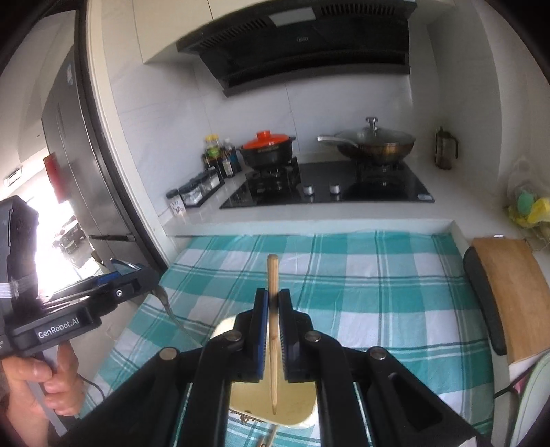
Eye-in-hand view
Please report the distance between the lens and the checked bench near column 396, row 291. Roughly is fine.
The checked bench near column 396, row 291 appears at a camera distance of 38 centimetres.
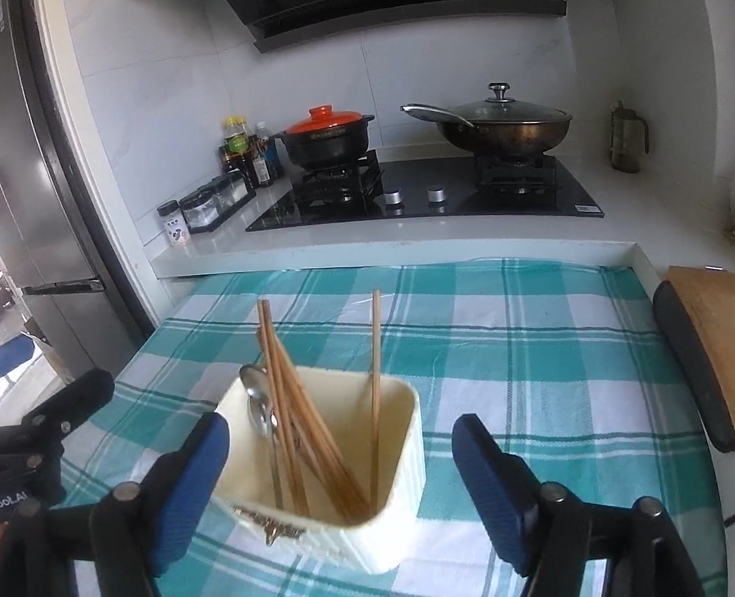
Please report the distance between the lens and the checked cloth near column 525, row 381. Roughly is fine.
The checked cloth near column 525, row 381 appears at a camera distance of 39 centimetres.
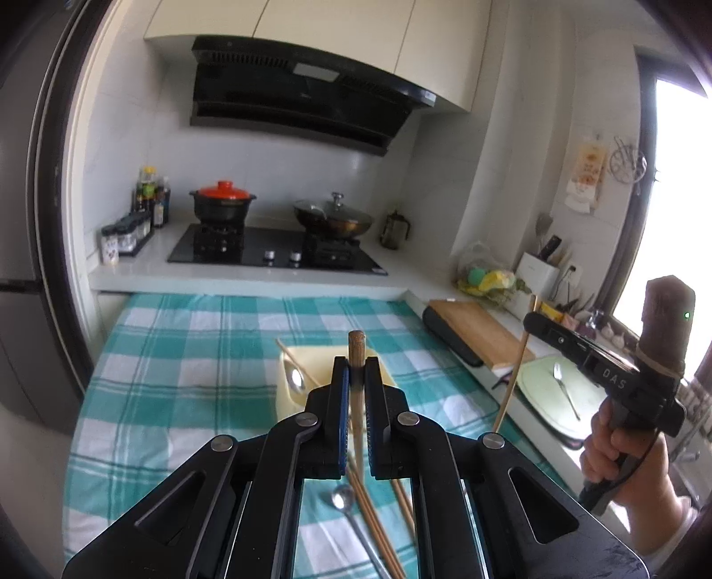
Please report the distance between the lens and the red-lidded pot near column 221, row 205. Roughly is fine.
The red-lidded pot near column 221, row 205 appears at a camera distance of 78 centimetres.
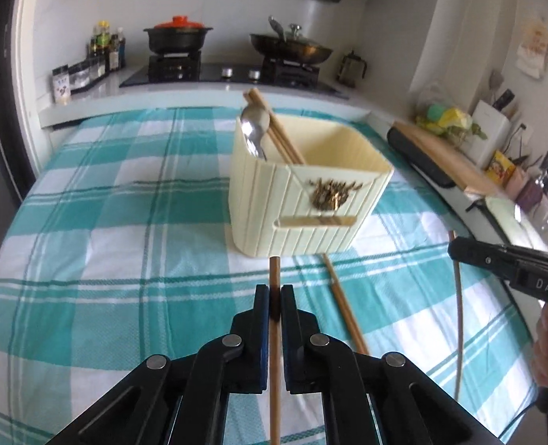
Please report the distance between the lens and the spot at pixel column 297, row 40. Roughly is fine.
The spot at pixel column 297, row 40 appears at a camera distance of 64 centimetres.
